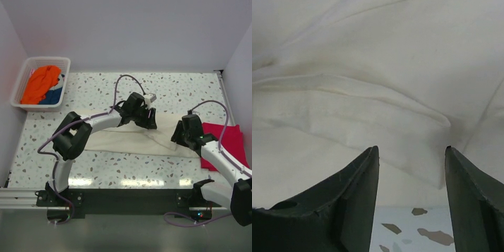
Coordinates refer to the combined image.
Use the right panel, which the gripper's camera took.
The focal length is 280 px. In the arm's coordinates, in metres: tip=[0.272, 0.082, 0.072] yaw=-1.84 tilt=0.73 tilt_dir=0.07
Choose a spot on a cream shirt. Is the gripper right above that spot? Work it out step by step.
Cream shirt: at (394, 32)
Where the gripper would land: (435, 129)
Offset right in the image: about -0.031 m
Offset up in the image: about 0.071 m
Image right, in the arm's axes = (cos(yaw), sin(yaw)) = (cos(-1.84), sin(-1.84)) = (-0.266, -0.964)
Image up, in the arm's axes = (-sin(yaw), cos(yaw)) = (0.964, -0.266)
Move = offset right * image right + offset up * image up = -0.031 * (-0.266, -0.964) + 0.071 * (0.964, -0.266) = (0.077, 0.011) m
New position = tip + move = (0.272, 0.082) + (0.077, 0.011) = (0.349, 0.093) m
Distance to move = sqrt(0.077^2 + 0.011^2) = 0.078 m
Lined up (within 0.02 m)? 0.078 >= 0.02, so no
